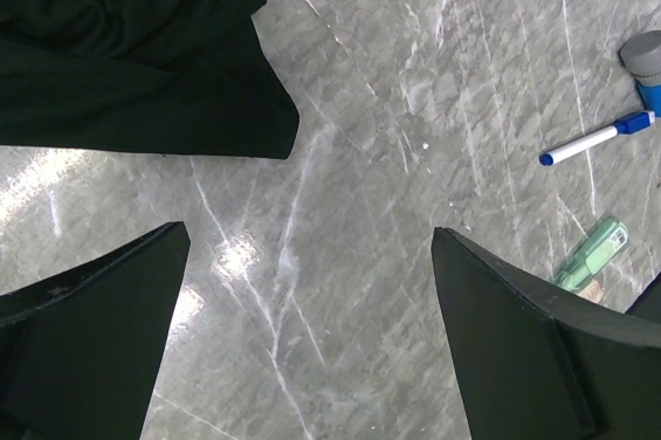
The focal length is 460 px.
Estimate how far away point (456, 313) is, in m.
0.123
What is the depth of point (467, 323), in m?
0.114
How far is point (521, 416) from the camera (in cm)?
8.2
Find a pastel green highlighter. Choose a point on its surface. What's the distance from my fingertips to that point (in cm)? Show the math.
Where the fingertips would meet: at (308, 235), depth ≈ 14.9 cm
Pastel green highlighter: at (607, 239), depth ≈ 37.0 cm
Forward = object depth − fingertip depth = 37.0 − 14.9 = 22.1 cm
Right of the fingertips ≈ 23.4 cm
Down from the fingertips ≈ 3.0 cm
Total distance = √(forward² + right² + down²) = √(22.1² + 23.4² + 3.0²) = 32.3 cm
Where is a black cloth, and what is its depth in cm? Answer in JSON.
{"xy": [107, 34], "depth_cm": 21.1}
